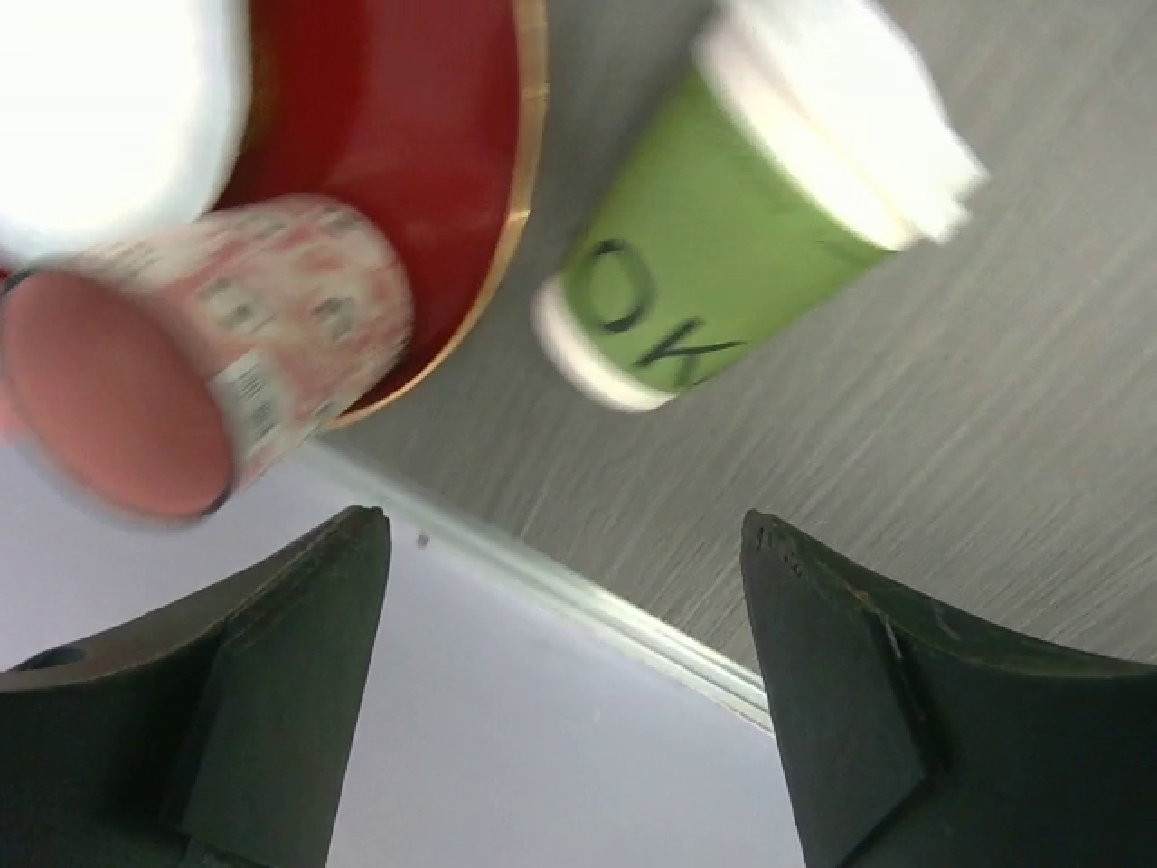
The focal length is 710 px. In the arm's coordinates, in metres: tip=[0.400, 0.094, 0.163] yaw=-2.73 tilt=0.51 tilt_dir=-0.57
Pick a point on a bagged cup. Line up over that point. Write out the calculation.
Bagged cup: at (801, 158)
Where the gripper would land: (647, 379)
Gap right in the picture ≈ 0.038 m
Gap up in the picture ≈ 0.069 m
Picture right, in the arm's axes = (cos(yaw), sin(yaw)) = (cos(-2.73), sin(-2.73)) = (-0.916, -0.400)
Picture up, in the arm's axes = (-sin(yaw), cos(yaw)) = (0.400, -0.916)
Move = gap right · picture right + gap up · picture up = 0.038 · (-0.916, -0.400) + 0.069 · (0.400, -0.916) = (-0.007, -0.078) m
Goal = tip + move = (0.400, 0.094) + (-0.007, -0.078) = (0.393, 0.016) m
Distance to move = √((-0.007)² + (-0.078)²) = 0.078 m
Already lined up (within 0.02 m)? 0.078 ≥ 0.02, so no
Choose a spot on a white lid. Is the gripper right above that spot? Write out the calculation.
White lid: at (854, 71)
Where the gripper would land: (647, 379)
Gap right in the picture ≈ 0.047 m
Gap up in the picture ≈ 0.087 m
Picture right, in the arm's axes = (cos(yaw), sin(yaw)) = (cos(-2.73), sin(-2.73)) = (-0.916, -0.400)
Picture up, in the arm's axes = (-sin(yaw), cos(yaw)) = (0.400, -0.916)
Move = gap right · picture right + gap up · picture up = 0.047 · (-0.916, -0.400) + 0.087 · (0.400, -0.916) = (-0.008, -0.098) m
Goal = tip + move = (0.400, 0.094) + (-0.008, -0.098) = (0.392, -0.004) m
Distance to move = √((-0.008)² + (-0.098)²) = 0.098 m
Lined up (within 0.02 m)? 0.098 ≥ 0.02, so no
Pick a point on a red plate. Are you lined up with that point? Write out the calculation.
Red plate: at (400, 107)
Where the gripper would land: (647, 379)
Gap right in the picture ≈ -0.111 m
Gap up in the picture ≈ 0.076 m
Picture right, in the arm's axes = (cos(yaw), sin(yaw)) = (cos(-2.73), sin(-2.73)) = (-0.916, -0.400)
Picture up, in the arm's axes = (-sin(yaw), cos(yaw)) = (0.400, -0.916)
Move = gap right · picture right + gap up · picture up = -0.111 · (-0.916, -0.400) + 0.076 · (0.400, -0.916) = (0.132, -0.025) m
Goal = tip + move = (0.400, 0.094) + (0.132, -0.025) = (0.532, 0.069) m
Distance to move = √(0.132² + (-0.025)²) = 0.134 m
Lined up (within 0.02 m)? 0.134 ≥ 0.02, so no
